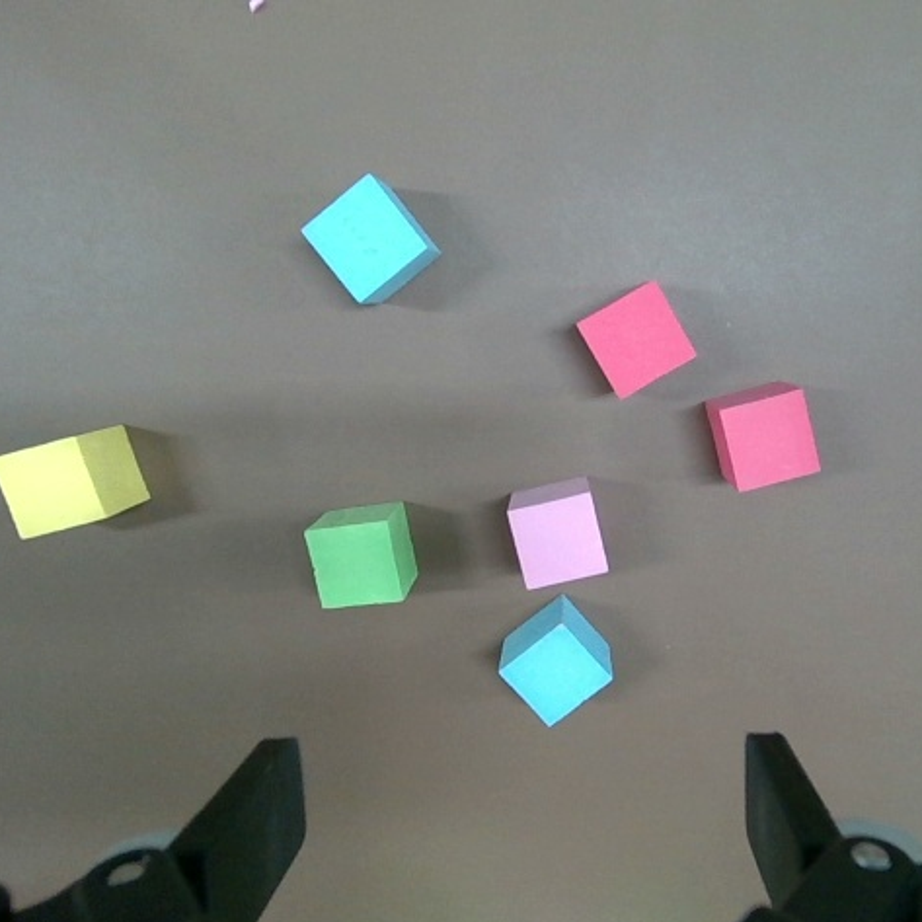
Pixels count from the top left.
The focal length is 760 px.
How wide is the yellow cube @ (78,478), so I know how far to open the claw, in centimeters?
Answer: About 5.7 cm across.
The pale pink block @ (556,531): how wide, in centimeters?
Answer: Roughly 5.8 cm.
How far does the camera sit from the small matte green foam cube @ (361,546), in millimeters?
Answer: The camera is 526 mm from the small matte green foam cube @ (361,546).
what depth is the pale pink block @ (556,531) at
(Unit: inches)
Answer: It's about 20.7 in away.
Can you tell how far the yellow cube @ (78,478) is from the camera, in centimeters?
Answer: The camera is 51.2 cm from the yellow cube @ (78,478).
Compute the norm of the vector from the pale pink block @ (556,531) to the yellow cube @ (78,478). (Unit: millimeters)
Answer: About 329 mm apart.
